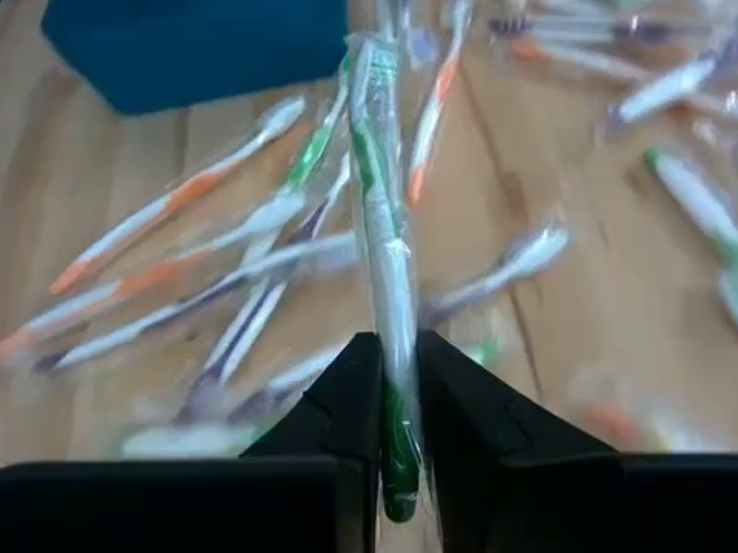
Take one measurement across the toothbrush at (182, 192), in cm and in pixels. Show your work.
Real size ≈ 18.7 cm
Edge pixels: (53, 290), (304, 100)
Apparent size = √((304 - 53)² + (290 - 100)²) = 315 px
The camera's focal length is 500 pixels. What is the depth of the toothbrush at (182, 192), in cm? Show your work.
Distance = focal length × real size / apparent size = 500 × 18.7 / 315 = 29.7 cm
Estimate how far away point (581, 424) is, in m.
0.212
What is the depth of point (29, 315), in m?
0.273
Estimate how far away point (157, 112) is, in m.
0.342
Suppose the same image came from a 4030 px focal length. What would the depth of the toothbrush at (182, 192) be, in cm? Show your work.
Distance = focal length × real size / apparent size = 4030 × 18.7 / 315 = 239.2 cm
